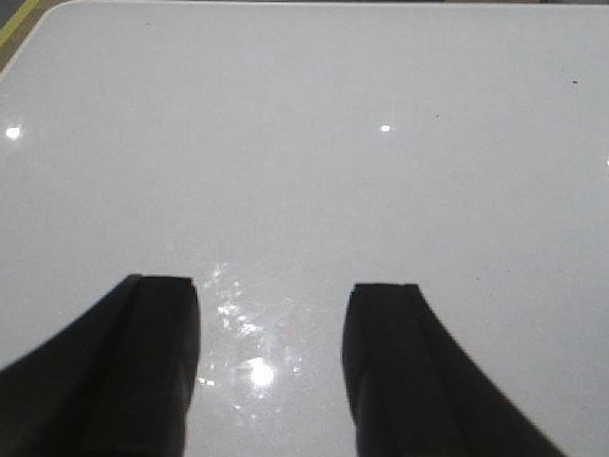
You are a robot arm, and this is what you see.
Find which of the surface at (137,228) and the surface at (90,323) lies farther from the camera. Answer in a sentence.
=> The surface at (137,228) is the farther one.
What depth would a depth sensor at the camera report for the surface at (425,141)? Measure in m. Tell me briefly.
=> Approximately 0.567 meters.
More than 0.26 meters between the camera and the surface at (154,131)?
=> yes
